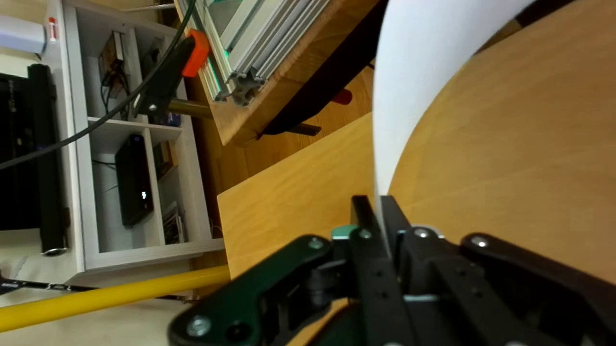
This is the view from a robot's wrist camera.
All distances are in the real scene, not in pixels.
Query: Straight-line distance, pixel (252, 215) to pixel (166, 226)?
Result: 184.6 cm
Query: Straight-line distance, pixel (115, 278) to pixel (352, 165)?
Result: 166.6 cm
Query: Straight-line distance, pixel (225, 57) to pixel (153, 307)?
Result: 155.0 cm
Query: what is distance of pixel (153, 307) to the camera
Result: 154.6 cm
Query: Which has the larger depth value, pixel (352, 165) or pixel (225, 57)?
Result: pixel (225, 57)
